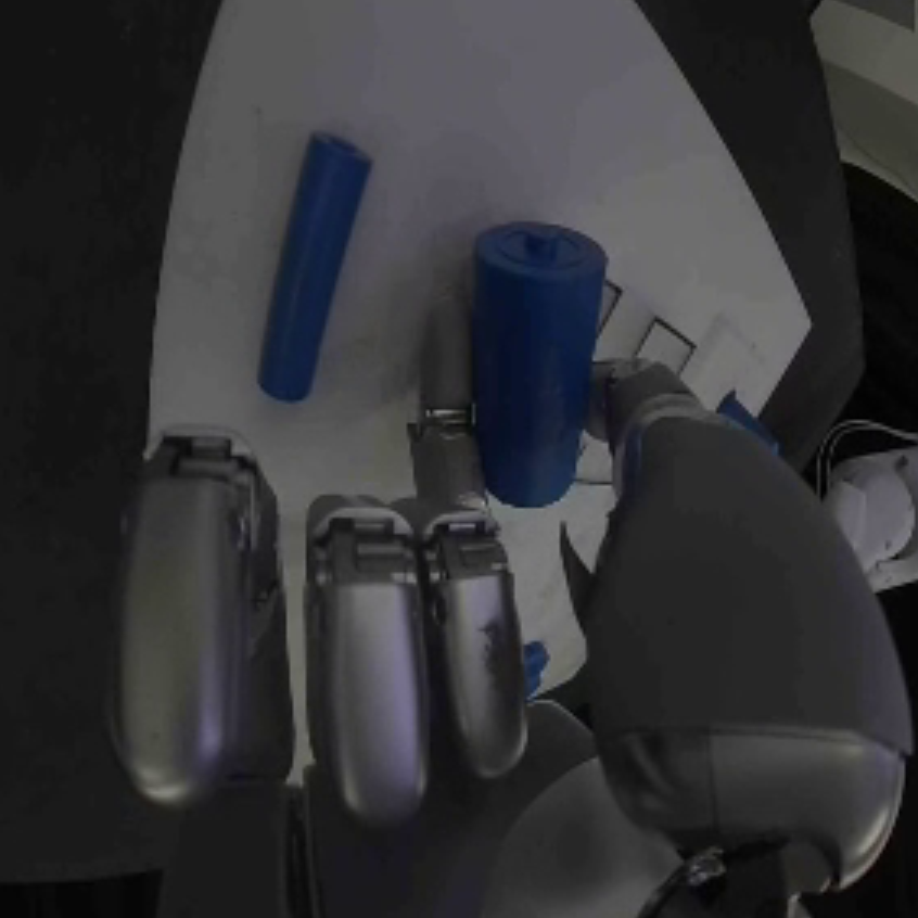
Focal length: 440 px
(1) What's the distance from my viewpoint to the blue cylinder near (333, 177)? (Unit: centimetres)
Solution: 8.0 cm
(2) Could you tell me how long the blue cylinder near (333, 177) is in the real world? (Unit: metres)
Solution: 0.050 m
